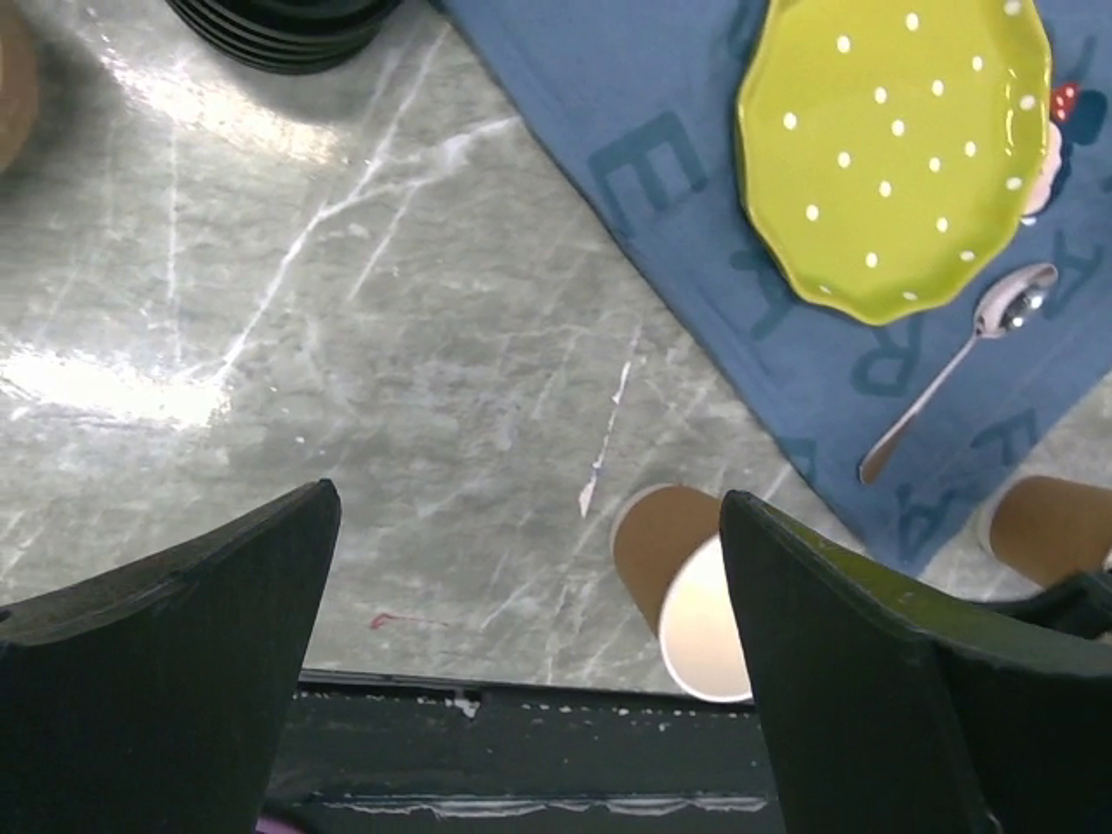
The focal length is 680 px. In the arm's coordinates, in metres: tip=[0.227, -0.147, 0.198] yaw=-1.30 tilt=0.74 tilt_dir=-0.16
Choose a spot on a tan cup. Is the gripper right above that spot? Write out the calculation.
Tan cup: at (666, 542)
Going straight down, the gripper lands at: (402, 373)
Offset right in the picture ~ 0.108 m
Offset up in the picture ~ -0.074 m
Picture right, in the arm's axes = (cos(yaw), sin(yaw)) = (cos(-1.30), sin(-1.30)) = (0.267, -0.964)
Picture up, in the arm's axes = (-sin(yaw), cos(yaw)) = (0.964, 0.267)
Move = offset right * picture right + offset up * picture up = 0.108 * (0.267, -0.964) + (-0.074) * (0.964, 0.267) = (-0.042, -0.124) m
New position = tip + move = (0.227, -0.147) + (-0.042, -0.124) = (0.185, -0.271) m
Length of the move = sqrt((-0.042)**2 + (-0.124)**2) = 0.131 m
Lined up (within 0.02 m)? 0.131 >= 0.02, so no
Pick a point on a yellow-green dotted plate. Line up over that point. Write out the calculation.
Yellow-green dotted plate: at (893, 113)
Going straight down, the gripper lands at: (402, 373)
Offset right in the picture ~ 0.257 m
Offset up in the picture ~ 0.132 m
Picture right, in the arm's axes = (cos(yaw), sin(yaw)) = (cos(-1.30), sin(-1.30)) = (0.267, -0.964)
Picture up, in the arm's axes = (-sin(yaw), cos(yaw)) = (0.964, 0.267)
Move = offset right * picture right + offset up * picture up = 0.257 * (0.267, -0.964) + 0.132 * (0.964, 0.267) = (0.196, -0.213) m
New position = tip + move = (0.227, -0.147) + (0.196, -0.213) = (0.423, -0.360) m
Length of the move = sqrt(0.196**2 + (-0.213)**2) = 0.289 m
Lined up before the move (within 0.02 m)? 0.289 >= 0.02, so no
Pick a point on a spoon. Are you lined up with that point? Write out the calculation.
Spoon: at (1010, 303)
Going straight down, the gripper lands at: (402, 373)
Offset right in the picture ~ 0.358 m
Offset up in the picture ~ 0.032 m
Picture right, in the arm's axes = (cos(yaw), sin(yaw)) = (cos(-1.30), sin(-1.30)) = (0.267, -0.964)
Picture up, in the arm's axes = (-sin(yaw), cos(yaw)) = (0.964, 0.267)
Move = offset right * picture right + offset up * picture up = 0.358 * (0.267, -0.964) + 0.032 * (0.964, 0.267) = (0.126, -0.337) m
New position = tip + move = (0.227, -0.147) + (0.126, -0.337) = (0.353, -0.484) m
Length of the move = sqrt(0.126**2 + (-0.337)**2) = 0.360 m
Lined up (within 0.02 m)? 0.360 >= 0.02, so no
